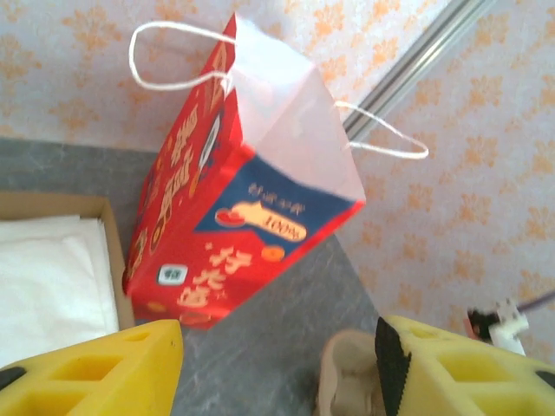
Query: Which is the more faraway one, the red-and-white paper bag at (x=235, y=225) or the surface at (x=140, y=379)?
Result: The red-and-white paper bag at (x=235, y=225) sits farther back.
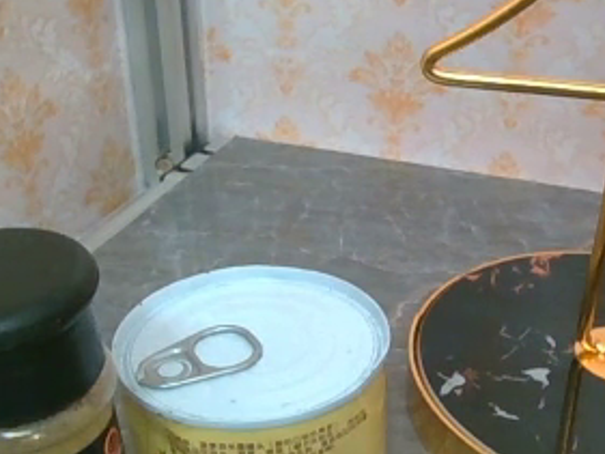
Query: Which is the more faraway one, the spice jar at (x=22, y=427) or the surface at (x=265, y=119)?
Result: The surface at (x=265, y=119) sits farther back.
